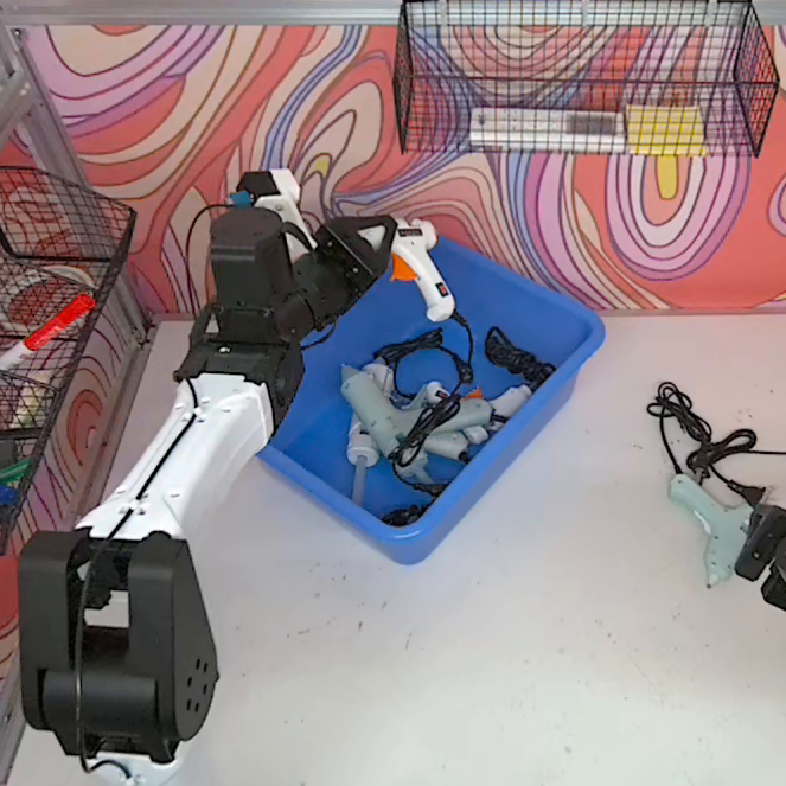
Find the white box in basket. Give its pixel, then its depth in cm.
(567, 129), 84.8 cm
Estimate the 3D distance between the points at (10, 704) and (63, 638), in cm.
56.2
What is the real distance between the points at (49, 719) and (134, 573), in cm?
10.2
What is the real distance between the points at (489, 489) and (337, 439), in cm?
19.8
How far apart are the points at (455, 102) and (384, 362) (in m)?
0.340
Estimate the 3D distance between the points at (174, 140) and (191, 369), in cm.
52.2
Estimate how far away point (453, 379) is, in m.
1.154
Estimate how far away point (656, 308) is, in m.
1.269
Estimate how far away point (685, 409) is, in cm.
111.0
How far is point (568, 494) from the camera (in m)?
1.035
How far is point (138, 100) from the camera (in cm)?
100.8
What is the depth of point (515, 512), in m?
1.031
